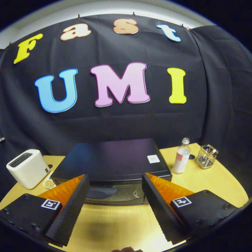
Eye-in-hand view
Q1. For my depth test, please say which of the spot at (x=144, y=64) and the white slot toaster @ (x=27, y=168) is the farther object.
A1. spot at (x=144, y=64)

Q2. Could you estimate how far the black toaster oven @ (x=111, y=161) is from the camera, in mm? Number only.
A2. 322

Q3. What's the straight distance from the black toaster oven @ (x=111, y=161) over to the spot at (x=75, y=190), in mm? Number only.
A3. 237

Q4. Judging from the image, how far is the white slot toaster @ (x=27, y=168) from the spot at (x=209, y=126), in mm? Number only.
A4. 1347

Q5. If I'm looking through this camera, how far away is the spot at (x=75, y=190), in mm? Number only.
A5. 89

Q6. Which one's further back, the spot at (x=209, y=126) or the spot at (x=98, y=150)?
A6. spot at (x=209, y=126)

Q7. I'd like the distance from the camera to the spot at (x=150, y=169). Answer in mm. Number only.
A7. 273

